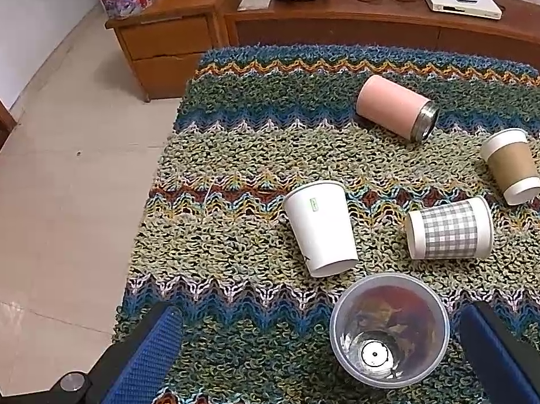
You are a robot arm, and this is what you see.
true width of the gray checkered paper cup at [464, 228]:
56 millimetres.
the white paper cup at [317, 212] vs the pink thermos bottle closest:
The white paper cup.
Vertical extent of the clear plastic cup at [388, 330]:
104 millimetres.
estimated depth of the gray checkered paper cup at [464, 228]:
348 millimetres.
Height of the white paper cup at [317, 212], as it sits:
69 millimetres.
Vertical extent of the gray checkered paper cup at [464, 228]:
69 millimetres.
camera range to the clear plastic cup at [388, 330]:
352 millimetres.
